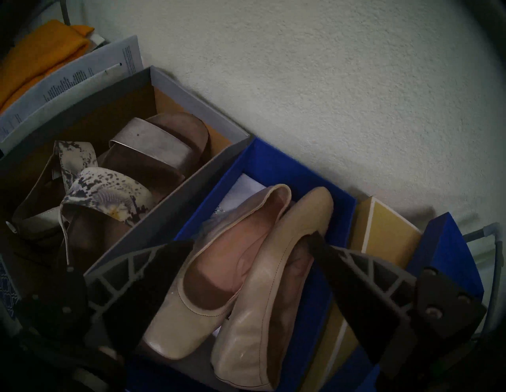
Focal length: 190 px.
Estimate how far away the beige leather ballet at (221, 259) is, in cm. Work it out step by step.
Real size ≈ 22.0 cm
Edge pixels: (167, 358), (260, 191)
Apparent size = √((260 - 167)² + (358 - 191)²) = 191 px
Depth = focal length × real size / apparent size = 190 × 22.0 / 191 = 21.9 cm
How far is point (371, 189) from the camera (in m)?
0.312
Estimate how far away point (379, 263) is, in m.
0.074
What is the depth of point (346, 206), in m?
0.262
